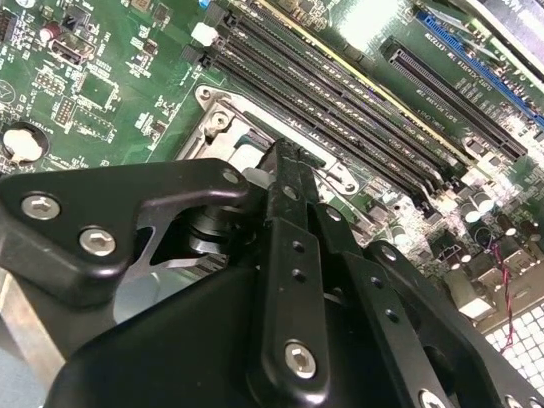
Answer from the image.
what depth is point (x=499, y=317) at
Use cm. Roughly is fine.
24 centimetres from the camera.

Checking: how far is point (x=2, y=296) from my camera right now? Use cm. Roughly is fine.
7 centimetres.

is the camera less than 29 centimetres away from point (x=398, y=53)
yes

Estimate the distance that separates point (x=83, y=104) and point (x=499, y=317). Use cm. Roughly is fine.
~26 centimetres

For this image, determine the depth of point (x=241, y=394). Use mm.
Approximately 61 millimetres.

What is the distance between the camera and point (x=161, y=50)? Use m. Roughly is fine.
Somewhere near 0.18 metres.

